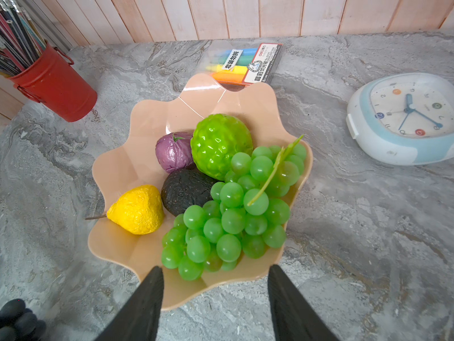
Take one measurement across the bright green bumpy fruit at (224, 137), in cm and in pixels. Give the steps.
Real size ≈ 6.9 cm
Opposite edges: (196, 165), (241, 121)
Size in the image = √((241 − 196)² + (165 − 121)²) = 63 px
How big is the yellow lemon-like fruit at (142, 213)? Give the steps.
Real size ≈ 5.1 cm
Opposite edges: (123, 194), (158, 228)
Size in the image = √((158 − 123)² + (228 − 194)²) = 49 px
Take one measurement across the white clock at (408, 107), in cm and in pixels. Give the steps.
Real size ≈ 9.8 cm
Opposite edges: (403, 74), (419, 164)
Size in the image = √((419 − 403)² + (164 − 74)²) = 91 px
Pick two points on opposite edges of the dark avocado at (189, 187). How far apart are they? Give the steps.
Real size ≈ 6.2 cm
Opposite edges: (161, 198), (214, 179)
Size in the image = √((214 − 161)² + (198 − 179)²) = 56 px
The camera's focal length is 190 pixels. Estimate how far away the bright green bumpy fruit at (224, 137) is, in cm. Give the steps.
Depth = focal length × real size / size in the image = 190 × 6.9 / 63 = 20.8 cm
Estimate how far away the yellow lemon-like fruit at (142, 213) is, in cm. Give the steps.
Depth = focal length × real size / size in the image = 190 × 5.1 / 49 = 19.8 cm
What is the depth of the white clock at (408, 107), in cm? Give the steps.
Depth = focal length × real size / size in the image = 190 × 9.8 / 91 = 20.5 cm
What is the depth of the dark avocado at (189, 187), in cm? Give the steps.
Depth = focal length × real size / size in the image = 190 × 6.2 / 56 = 21.0 cm
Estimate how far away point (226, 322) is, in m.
0.20
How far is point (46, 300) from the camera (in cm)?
26.0
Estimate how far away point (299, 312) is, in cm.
6.4
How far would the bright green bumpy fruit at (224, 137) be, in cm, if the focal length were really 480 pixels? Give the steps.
Depth = focal length × real size / size in the image = 480 × 6.9 / 63 = 52.6 cm
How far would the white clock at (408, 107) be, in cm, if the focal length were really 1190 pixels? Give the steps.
Depth = focal length × real size / size in the image = 1190 × 9.8 / 91 = 128.2 cm
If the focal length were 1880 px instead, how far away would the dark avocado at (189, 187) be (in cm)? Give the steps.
Depth = focal length × real size / size in the image = 1880 × 6.2 / 56 = 208.1 cm
